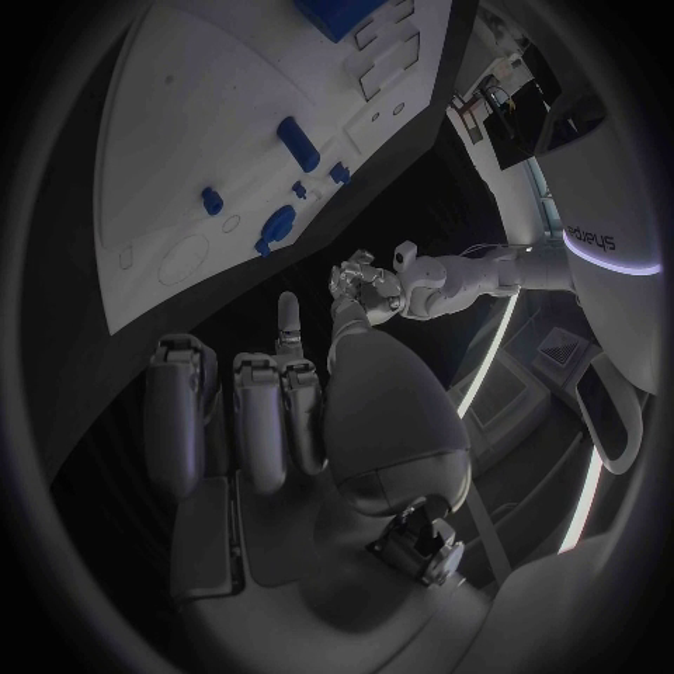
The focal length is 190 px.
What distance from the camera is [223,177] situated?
108 millimetres

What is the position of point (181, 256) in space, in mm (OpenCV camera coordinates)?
(-154, -66, 149)

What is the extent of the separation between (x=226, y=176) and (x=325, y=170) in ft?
0.55

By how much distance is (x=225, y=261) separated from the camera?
0.24 meters

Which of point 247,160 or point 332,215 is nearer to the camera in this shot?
point 247,160

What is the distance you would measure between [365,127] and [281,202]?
5.69 inches

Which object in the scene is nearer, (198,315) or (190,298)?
(190,298)

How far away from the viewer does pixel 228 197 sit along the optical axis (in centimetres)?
12.9

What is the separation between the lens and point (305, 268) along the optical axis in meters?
0.86

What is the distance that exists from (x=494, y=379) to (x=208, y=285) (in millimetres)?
2726

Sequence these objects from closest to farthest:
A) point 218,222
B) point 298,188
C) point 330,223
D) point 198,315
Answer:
point 218,222 → point 298,188 → point 198,315 → point 330,223

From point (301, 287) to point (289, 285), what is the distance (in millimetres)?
52

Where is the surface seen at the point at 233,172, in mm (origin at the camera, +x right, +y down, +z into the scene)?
(-75, -101, 111)

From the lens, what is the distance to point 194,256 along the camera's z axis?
0.17 metres

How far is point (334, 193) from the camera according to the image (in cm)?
36.3

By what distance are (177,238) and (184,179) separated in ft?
0.22

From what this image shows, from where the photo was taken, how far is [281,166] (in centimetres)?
14.9

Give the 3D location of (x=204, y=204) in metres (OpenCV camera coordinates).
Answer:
(-0.094, -0.077, 0.106)

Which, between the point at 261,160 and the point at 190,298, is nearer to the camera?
the point at 261,160

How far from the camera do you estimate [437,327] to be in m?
1.10

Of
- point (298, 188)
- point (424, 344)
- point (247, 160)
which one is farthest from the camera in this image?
point (424, 344)

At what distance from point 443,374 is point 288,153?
1.32 meters

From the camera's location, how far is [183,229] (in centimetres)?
12.5
